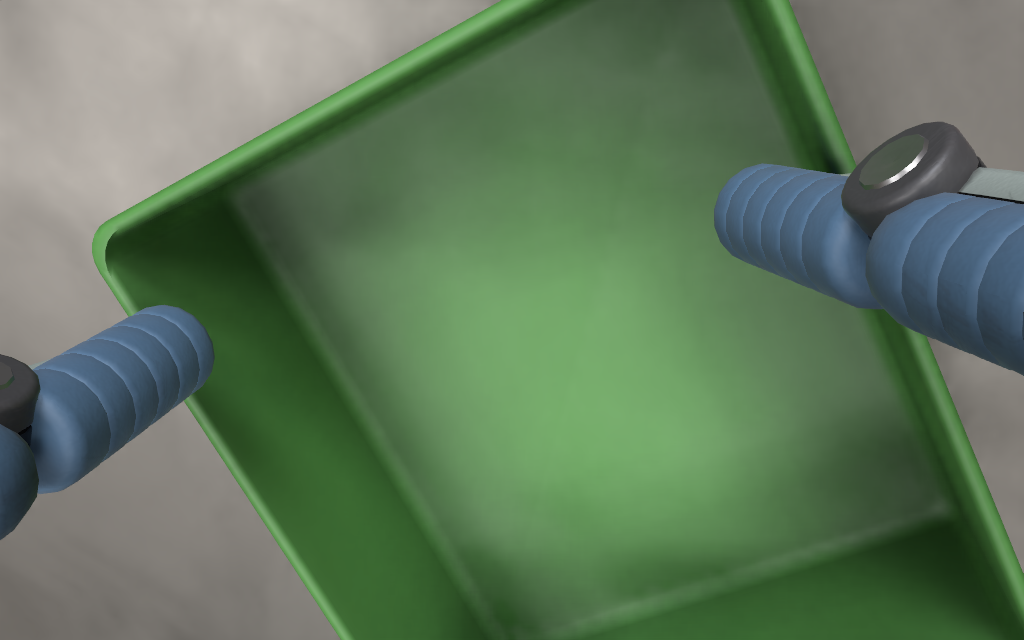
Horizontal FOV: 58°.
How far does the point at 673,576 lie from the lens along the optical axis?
8.59 inches

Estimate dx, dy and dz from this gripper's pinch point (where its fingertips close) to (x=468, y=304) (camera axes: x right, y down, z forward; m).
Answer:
(-0.007, -0.021, 0.036)

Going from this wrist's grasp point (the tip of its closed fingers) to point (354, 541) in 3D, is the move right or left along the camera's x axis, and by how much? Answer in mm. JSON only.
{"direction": "left", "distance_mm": 31}

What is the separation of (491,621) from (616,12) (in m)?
0.147

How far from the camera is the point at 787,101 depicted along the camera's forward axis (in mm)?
174

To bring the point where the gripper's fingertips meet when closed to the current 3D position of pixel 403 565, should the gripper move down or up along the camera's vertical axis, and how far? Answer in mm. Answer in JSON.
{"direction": "down", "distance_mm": 38}

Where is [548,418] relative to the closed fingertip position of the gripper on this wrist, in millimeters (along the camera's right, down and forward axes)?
(10, 5, 43)

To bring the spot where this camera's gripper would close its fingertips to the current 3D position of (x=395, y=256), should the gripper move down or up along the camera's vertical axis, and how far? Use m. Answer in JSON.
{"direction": "up", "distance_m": 0.032}

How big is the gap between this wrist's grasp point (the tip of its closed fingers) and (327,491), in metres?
0.048

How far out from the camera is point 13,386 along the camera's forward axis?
11.6cm

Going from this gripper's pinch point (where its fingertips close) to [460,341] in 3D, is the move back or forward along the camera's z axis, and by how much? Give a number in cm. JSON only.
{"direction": "forward", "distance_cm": 3.9}

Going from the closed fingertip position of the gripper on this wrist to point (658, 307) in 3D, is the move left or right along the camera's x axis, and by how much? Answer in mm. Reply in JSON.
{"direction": "right", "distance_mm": 33}

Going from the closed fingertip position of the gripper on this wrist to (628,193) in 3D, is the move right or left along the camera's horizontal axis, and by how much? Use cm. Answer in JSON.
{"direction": "right", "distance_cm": 2.6}

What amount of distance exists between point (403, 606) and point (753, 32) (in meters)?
0.138

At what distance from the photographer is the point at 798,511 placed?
0.679 feet

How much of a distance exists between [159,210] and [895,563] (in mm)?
162

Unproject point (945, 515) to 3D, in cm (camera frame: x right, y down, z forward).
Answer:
(9.4, 4.2, 20.0)

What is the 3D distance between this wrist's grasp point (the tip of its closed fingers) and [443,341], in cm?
4.4

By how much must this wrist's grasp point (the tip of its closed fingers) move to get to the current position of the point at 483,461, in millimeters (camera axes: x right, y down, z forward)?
(-4, 15, 50)

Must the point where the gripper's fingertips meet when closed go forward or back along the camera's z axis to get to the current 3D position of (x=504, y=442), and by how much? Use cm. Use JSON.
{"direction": "forward", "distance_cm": 4.7}
